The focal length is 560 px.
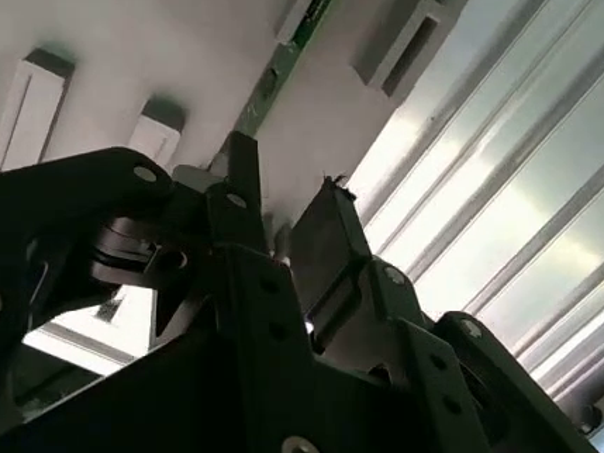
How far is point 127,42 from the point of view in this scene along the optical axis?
20.3 cm

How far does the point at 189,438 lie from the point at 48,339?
0.25m

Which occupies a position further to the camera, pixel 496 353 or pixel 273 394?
pixel 496 353

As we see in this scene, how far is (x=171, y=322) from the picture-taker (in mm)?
105

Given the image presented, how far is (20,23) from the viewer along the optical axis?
19.5 cm

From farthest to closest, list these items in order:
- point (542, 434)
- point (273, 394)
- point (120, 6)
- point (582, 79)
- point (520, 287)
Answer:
1. point (520, 287)
2. point (582, 79)
3. point (120, 6)
4. point (542, 434)
5. point (273, 394)

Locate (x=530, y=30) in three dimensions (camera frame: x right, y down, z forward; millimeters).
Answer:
(88, -76, 223)

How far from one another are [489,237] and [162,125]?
160 mm

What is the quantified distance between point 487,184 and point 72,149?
181mm

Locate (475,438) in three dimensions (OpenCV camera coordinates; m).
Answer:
(0.024, 0.030, 0.082)

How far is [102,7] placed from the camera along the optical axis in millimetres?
195

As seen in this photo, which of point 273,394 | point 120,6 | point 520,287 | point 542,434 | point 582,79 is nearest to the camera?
point 273,394

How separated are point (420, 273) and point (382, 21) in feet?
0.42

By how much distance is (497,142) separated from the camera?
0.25m

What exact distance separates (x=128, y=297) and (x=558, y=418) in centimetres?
21.7

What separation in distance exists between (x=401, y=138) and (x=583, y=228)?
3.99 inches

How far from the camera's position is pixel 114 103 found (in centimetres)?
21.4

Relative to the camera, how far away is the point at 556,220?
10.62 inches

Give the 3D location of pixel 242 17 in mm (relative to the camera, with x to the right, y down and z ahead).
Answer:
(-22, -77, 202)

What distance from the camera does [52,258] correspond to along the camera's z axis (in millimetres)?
86

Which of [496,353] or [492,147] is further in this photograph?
[492,147]

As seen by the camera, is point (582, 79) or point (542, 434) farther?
point (582, 79)

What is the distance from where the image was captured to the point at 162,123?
21.1 centimetres
